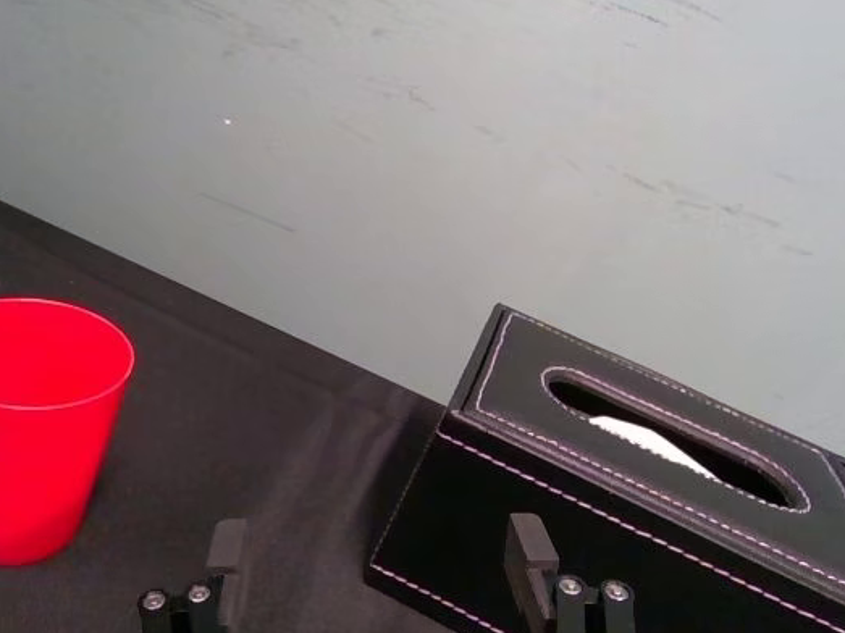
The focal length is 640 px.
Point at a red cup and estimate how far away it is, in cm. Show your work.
Pixel: (28, 373)
Opposite edges: (15, 298), (62, 546)
Size in the image = √((62 - 15)² + (546 - 298)²) = 252 px
True size ≈ 9.2 cm
Distance from the camera = focal length × true size / size in the image = 640 × 9.2 / 252 = 23.4 cm
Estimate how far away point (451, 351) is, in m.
0.72
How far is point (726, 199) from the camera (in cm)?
57.6
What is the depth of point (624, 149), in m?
0.59
